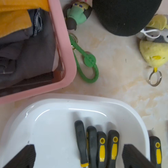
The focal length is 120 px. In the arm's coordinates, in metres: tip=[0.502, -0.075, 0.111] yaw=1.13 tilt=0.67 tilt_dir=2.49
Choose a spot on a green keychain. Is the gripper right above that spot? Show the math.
Green keychain: at (87, 61)
Where the gripper would land: (68, 129)
Error right in the picture: about 0.030 m
Error up in the picture: about 0.106 m
Picture right, in the arm's axes = (cos(yaw), sin(yaw)) = (cos(1.13), sin(1.13)) = (0.427, 0.904)
Picture up, in the arm's axes = (-sin(yaw), cos(yaw)) = (-0.904, 0.427)
Move = error right * picture right + error up * picture up = 0.030 * (0.427, 0.904) + 0.106 * (-0.904, 0.427) = (-0.083, 0.072) m
New position = tip + move = (0.502, -0.075) + (-0.083, 0.072) = (0.419, -0.003) m
Distance to move = sqrt((-0.083)^2 + 0.072^2) = 0.110 m
Lined up (within 0.02 m)? 0.110 >= 0.02, so no
